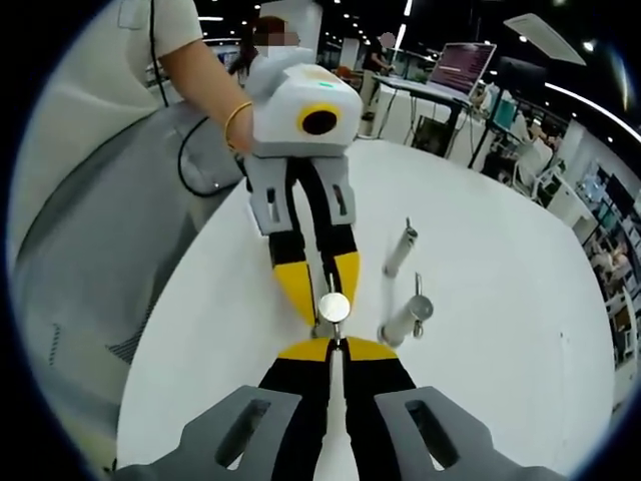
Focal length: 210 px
**Relative to the camera, is the surface at (x=284, y=310) nearer than the surface at (x=445, y=172)?**
yes

**Need the closer of the surface at (x=373, y=319) and the surface at (x=457, y=141) to the camera.**
The surface at (x=373, y=319), I think.

**the depth at the surface at (x=450, y=315)?**
I'd estimate 19.6 centimetres.

**Does the gap between the lens and the surface at (x=446, y=381) exceed 8 centimetres?**
yes

**Checking: how far is the surface at (x=219, y=178) from my camera right now?**
Roughly 29.1 centimetres.

